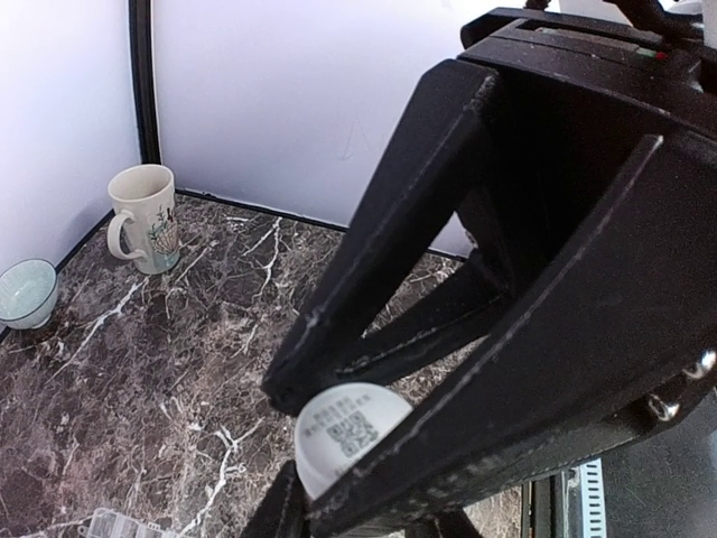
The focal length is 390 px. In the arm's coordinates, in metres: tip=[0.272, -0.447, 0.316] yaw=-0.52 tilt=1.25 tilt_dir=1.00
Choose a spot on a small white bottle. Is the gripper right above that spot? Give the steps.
Small white bottle: at (336, 432)
Spot straight below the gripper: (358, 474)
Offset right in the image ≈ -0.008 m
Offset up in the image ≈ -0.001 m
Image right, in the arm's axes = (cos(yaw), sin(yaw)) = (cos(-0.52), sin(-0.52)) = (0.868, -0.497)
Image up, in the arm's axes = (-sin(yaw), cos(yaw)) = (0.497, 0.868)
Move = offset right × image right + offset up × image up = -0.008 × (0.868, -0.497) + (-0.001) × (0.497, 0.868) = (-0.007, 0.003) m
Target = tip + move = (0.272, -0.447) + (-0.007, 0.003) = (0.265, -0.444) m
Distance to move = √((-0.007)² + 0.003²) = 0.008 m
Lined up (within 0.02 m)? 0.008 < 0.02, so yes
